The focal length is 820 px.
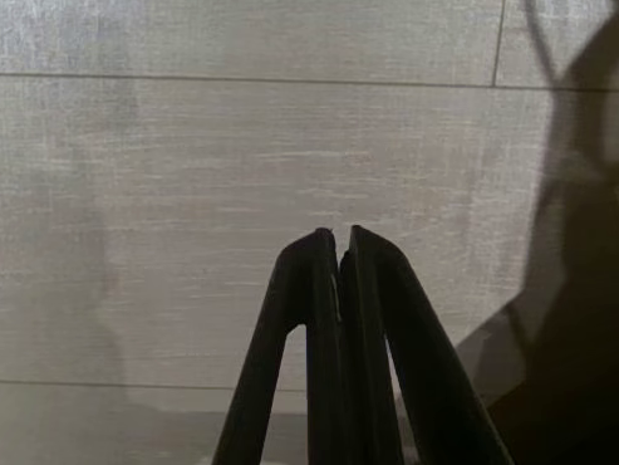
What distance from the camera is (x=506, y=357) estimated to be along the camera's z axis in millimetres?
514

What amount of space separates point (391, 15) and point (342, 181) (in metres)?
0.093

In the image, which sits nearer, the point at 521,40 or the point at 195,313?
the point at 521,40

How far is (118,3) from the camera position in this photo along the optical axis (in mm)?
435

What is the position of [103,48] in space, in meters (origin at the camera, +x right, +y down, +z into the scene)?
(-0.111, -0.099, 0.442)

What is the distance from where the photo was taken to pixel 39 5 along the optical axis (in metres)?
0.434

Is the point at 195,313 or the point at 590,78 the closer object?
the point at 590,78

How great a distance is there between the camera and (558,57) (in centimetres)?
45.3

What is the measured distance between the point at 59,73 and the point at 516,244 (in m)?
0.277

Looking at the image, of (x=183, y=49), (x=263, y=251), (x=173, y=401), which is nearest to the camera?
(x=183, y=49)

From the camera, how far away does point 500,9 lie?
444 mm

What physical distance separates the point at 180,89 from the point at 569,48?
21.0 cm

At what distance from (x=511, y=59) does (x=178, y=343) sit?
0.833 ft

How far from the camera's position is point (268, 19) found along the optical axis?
1.446 feet

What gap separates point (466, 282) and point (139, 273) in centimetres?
19.6

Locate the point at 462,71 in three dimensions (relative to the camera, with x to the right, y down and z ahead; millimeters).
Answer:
(82, -87, 454)

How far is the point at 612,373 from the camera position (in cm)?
52.0

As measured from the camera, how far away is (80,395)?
20.28 inches

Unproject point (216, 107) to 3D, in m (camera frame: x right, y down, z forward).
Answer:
(-0.052, -0.069, 0.456)

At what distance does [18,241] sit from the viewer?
0.478m

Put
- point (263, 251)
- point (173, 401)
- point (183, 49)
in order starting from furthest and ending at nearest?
point (173, 401)
point (263, 251)
point (183, 49)
